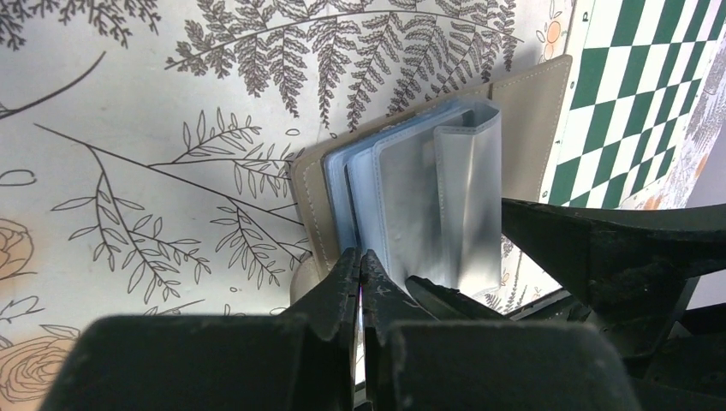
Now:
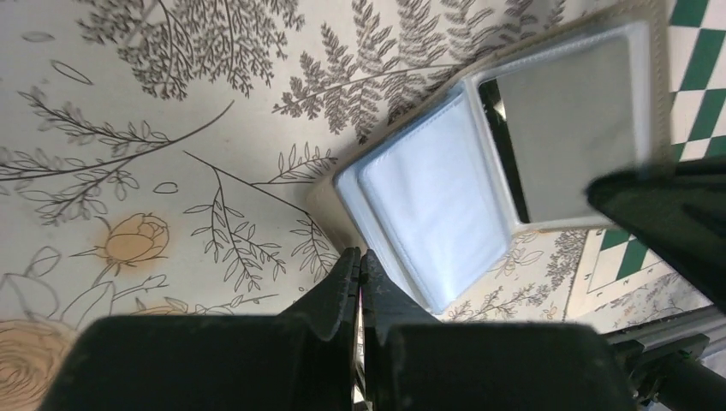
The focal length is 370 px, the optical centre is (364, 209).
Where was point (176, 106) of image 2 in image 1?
[12, 59]
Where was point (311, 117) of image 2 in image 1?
[220, 75]
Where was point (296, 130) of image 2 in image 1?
[202, 92]
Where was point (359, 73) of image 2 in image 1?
[278, 17]
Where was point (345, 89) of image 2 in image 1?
[262, 38]
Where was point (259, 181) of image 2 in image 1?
[160, 162]
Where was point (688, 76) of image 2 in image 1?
[618, 31]
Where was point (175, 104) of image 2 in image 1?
[8, 56]
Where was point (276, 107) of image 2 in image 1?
[169, 62]
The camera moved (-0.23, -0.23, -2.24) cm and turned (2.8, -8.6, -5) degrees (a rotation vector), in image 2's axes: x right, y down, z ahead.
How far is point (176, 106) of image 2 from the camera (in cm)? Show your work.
Same point in image 1: (12, 59)
Lens distortion: small
Corrected for the turn = (12, 59) rotated by (-2.8, 8.6, 5) degrees = (121, 71)
Parallax in x = 121 - 176 = -55 px
Pixels from centre = 121 - 364 = -243 px
Depth = (focal length * move right - pixels from centre * move ahead) / parallax = (370 * (-0.23) - (-243) * (-2.24)) / (-55) = (-85.1 - 544.32) / (-55) = -629.42 / (-55) = 11.4 cm
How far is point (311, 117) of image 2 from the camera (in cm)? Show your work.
Same point in image 1: (220, 75)
Lens distortion: small
Corrected for the turn = (220, 75) rotated by (-2.8, 8.6, 5) degrees = (293, 91)
Parallax in y = 91 - 117 = -26 px
Pixels from centre = 91 - 209 = -118 px
Depth = (focal length * move down - pixels from centre * move ahead) / parallax = (370 * (-0.23) - (-118) * (-2.24)) / (-26) = (-85.1 - 264.32) / (-26) = -349.42 / (-26) = 13.4 cm
